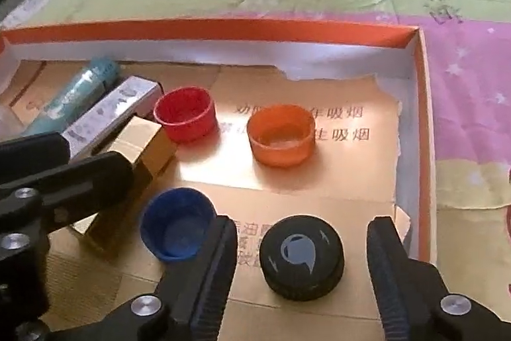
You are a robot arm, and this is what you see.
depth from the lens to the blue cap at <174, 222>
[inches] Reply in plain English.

Close to 6.0 in.

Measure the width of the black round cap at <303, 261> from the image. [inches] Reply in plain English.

Around 1.1 in, I'd say.

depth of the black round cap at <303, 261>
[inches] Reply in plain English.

The depth is 5.2 in.

